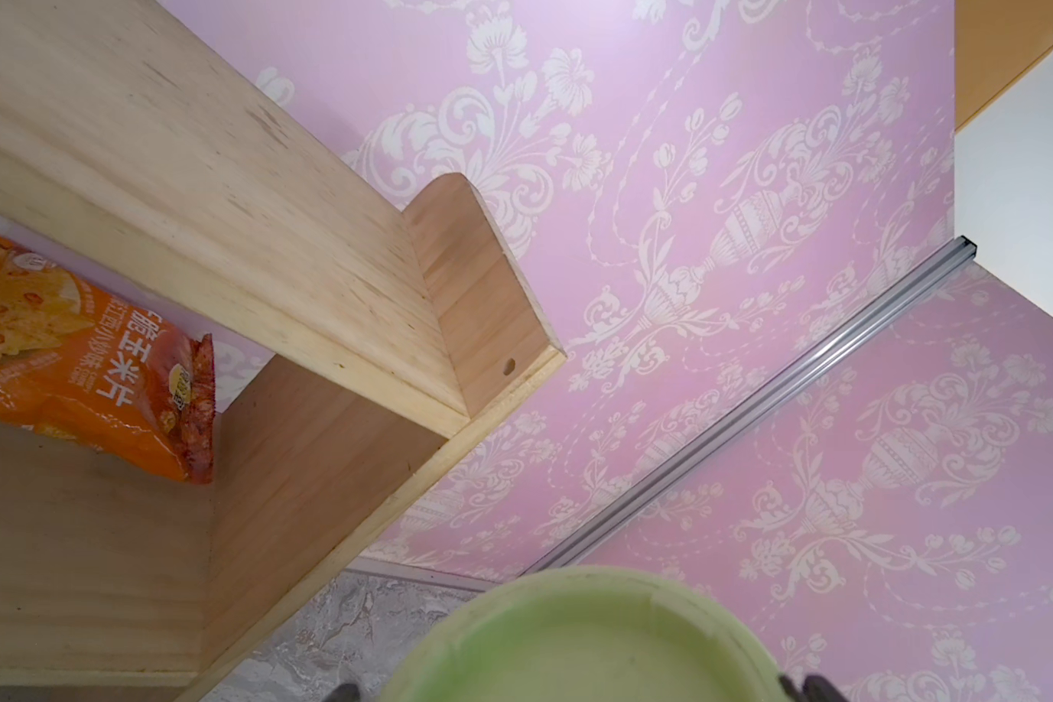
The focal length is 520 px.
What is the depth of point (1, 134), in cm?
12.3
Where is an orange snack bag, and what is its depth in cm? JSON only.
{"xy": [35, 352], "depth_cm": 27.7}
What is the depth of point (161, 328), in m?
0.35
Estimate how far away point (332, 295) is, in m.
0.21
